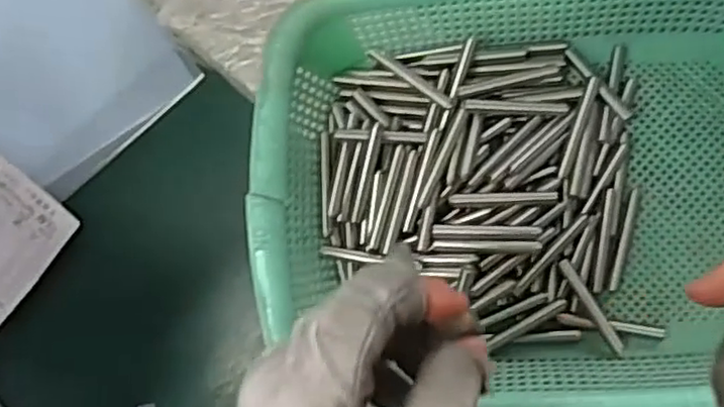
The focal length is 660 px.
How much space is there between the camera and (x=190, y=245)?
0.486m

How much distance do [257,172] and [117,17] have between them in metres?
0.213

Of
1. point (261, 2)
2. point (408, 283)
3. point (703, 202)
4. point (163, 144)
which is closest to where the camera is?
point (408, 283)

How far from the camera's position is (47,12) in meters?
0.481

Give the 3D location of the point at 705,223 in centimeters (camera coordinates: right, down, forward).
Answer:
(19.0, 1.1, 34.8)

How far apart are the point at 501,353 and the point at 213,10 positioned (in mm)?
276

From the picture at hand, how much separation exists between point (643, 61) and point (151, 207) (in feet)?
1.108

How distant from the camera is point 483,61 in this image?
370mm

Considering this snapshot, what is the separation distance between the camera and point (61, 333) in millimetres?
477

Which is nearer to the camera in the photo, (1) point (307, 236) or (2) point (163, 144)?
(1) point (307, 236)

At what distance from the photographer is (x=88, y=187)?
47.2 cm

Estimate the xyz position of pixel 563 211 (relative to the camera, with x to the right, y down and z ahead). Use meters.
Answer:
(0.113, 0.005, 0.359)

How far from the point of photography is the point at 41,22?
1.578ft

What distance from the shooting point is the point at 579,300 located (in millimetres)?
359

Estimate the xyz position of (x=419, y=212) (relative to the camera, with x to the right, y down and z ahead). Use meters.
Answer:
(0.033, 0.005, 0.364)

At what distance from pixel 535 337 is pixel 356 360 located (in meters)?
0.197

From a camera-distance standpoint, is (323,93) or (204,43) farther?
(204,43)

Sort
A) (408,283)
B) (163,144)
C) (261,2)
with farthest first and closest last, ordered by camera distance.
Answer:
(163,144) > (261,2) > (408,283)

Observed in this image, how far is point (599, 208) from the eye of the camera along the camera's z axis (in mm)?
359

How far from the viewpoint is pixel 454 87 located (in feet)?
1.194

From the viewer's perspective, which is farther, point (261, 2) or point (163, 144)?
point (163, 144)

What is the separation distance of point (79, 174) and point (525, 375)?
323 mm

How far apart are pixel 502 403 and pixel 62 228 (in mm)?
316
